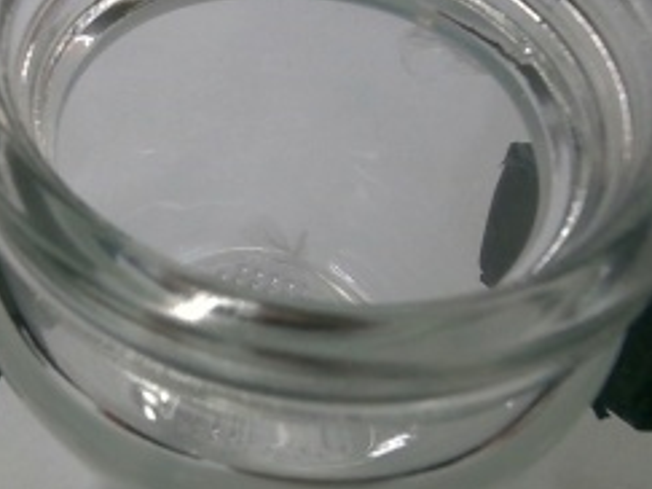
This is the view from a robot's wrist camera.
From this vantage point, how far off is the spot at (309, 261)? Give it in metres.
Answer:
Close to 0.181 m.
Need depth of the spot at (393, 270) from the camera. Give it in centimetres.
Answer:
The depth is 18.6 cm.
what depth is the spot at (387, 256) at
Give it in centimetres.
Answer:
About 18.8 cm from the camera.
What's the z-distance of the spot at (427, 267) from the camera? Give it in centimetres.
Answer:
18.8 cm, roughly.
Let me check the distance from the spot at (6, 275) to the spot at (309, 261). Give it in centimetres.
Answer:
It comes to 11.7 cm.
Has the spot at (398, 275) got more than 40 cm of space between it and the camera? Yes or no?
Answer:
no
